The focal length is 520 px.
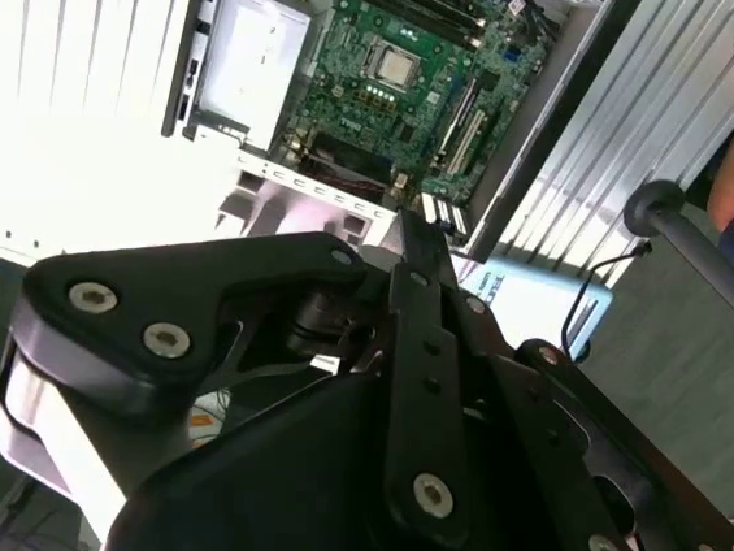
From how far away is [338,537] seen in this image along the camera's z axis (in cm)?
6.1

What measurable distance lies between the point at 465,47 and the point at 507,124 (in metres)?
0.11

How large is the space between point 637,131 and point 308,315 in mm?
685

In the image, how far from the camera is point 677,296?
69.57 inches

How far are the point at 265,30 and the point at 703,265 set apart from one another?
0.57 metres

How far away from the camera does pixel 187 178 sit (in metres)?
0.71

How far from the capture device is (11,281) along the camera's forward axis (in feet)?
6.07

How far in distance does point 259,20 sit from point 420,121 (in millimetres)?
246

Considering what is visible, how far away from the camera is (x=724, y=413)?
2.02m

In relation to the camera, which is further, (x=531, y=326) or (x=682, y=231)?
(x=531, y=326)

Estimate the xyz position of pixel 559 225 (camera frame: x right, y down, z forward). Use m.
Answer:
(0.273, -0.071, 0.724)

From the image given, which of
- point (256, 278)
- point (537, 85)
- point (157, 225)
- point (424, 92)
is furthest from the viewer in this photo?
point (157, 225)

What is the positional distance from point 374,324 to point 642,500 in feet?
0.21

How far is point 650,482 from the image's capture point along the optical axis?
94 millimetres

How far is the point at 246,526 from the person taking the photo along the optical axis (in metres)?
0.06

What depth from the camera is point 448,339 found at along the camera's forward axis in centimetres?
10.0

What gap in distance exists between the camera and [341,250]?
118 millimetres

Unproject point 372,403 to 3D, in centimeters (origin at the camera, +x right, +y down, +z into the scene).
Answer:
(0.1, 2.1, 8.4)

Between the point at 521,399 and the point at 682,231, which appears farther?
the point at 682,231

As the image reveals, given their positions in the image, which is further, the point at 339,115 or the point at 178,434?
the point at 339,115

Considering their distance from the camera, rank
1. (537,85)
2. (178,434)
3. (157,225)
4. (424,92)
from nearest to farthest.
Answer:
(178,434) < (537,85) < (424,92) < (157,225)

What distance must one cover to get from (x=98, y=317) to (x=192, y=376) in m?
0.01

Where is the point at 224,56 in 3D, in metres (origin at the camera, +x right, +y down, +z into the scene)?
(-0.134, -0.205, 0.483)
